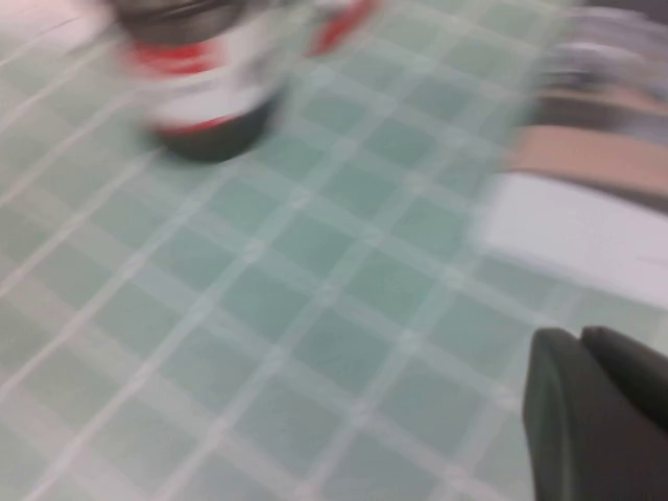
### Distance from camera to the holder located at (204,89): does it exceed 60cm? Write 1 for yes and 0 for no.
0

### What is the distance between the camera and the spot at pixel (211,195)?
Approximately 26.8cm

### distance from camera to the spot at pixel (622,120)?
Approximately 25.8cm

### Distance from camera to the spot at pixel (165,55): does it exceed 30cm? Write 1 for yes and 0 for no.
0

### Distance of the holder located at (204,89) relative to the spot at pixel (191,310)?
Approximately 8.4cm

